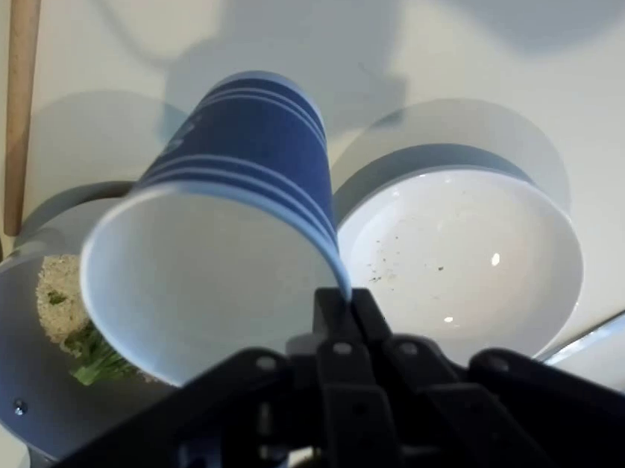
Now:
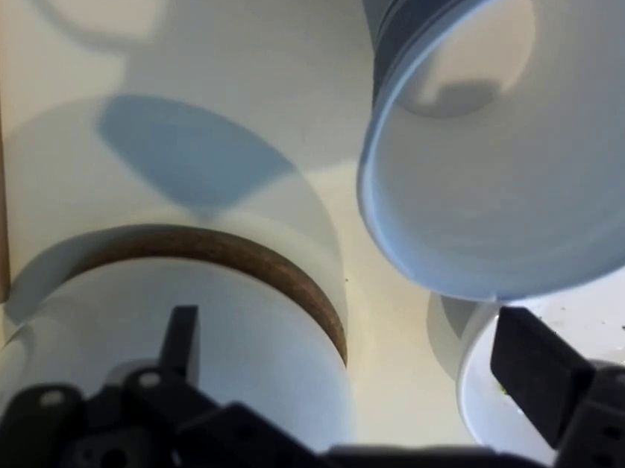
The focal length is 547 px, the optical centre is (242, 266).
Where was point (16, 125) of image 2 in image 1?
[43, 104]
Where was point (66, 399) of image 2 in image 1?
on the gripper
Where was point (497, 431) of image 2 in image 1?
hidden
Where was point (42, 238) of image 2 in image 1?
[49, 188]
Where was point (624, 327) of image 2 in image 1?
[440, 268]
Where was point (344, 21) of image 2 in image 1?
[247, 51]
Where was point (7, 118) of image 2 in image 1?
[35, 101]
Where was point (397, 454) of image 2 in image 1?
on the gripper
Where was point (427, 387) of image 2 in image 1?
hidden
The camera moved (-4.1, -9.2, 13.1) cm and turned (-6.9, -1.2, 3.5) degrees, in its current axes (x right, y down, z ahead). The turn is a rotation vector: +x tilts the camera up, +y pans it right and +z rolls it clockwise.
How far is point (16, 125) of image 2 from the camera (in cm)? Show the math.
In image 1: (43, 104)
Lens distortion: small
Without the rotation = (43, 104) rotated by (6.9, 1.2, -3.5) degrees = (36, 44)
Disparity in y = 44 - 125 = -81 px
Pixels from centre = 44 - 266 = -222 px
Depth = (focal length * move down - pixels from centre * move ahead) / disparity = (547 * (-9.2) - (-222) * 13.1) / (-81) = (-5032.4 - (-2908.2)) / (-81) = -2124.2 / (-81) = 26.2 cm
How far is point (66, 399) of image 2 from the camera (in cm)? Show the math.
In image 1: it moves with the camera, so can't triangulate
Estimated depth ≈ 10.7 cm
